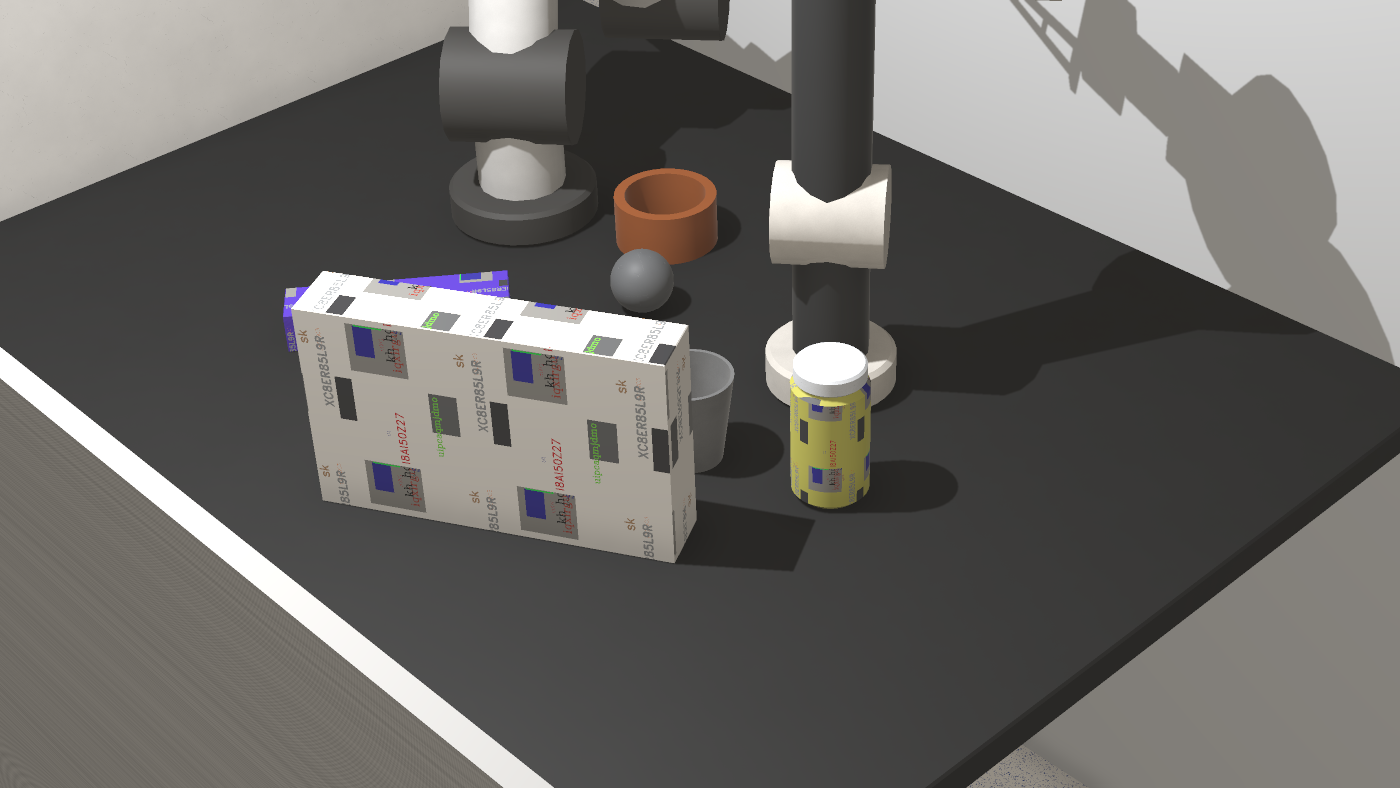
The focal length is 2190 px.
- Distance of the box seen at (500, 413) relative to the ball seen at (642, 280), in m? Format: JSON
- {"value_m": 0.32}
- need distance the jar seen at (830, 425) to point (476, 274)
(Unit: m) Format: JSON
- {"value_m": 0.43}
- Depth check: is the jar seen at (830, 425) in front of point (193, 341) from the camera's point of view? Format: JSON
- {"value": true}
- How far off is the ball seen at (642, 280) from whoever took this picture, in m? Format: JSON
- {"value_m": 1.92}
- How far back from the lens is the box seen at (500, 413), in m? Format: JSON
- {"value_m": 1.64}
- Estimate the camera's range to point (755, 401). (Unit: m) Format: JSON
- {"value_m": 1.84}
